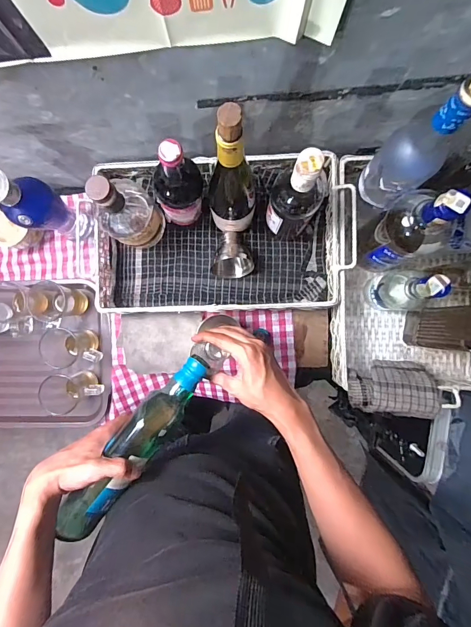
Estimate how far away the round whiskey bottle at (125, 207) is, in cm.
58.4
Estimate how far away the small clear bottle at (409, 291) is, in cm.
56.5
